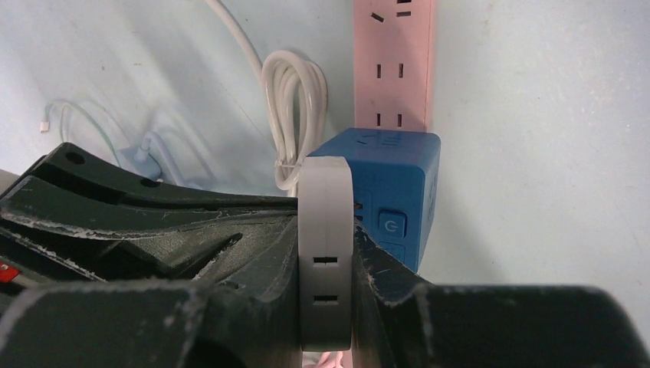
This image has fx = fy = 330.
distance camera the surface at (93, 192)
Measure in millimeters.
The surface at (93, 192) sits about 148 mm away.
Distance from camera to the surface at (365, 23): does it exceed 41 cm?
no
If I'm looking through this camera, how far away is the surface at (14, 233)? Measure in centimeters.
The depth is 12.0 cm.
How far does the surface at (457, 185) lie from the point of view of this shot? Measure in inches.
Close to 8.7 in.
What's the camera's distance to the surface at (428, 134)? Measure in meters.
0.192 m from the camera.
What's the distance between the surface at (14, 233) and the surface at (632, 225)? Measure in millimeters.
About 295 mm apart.
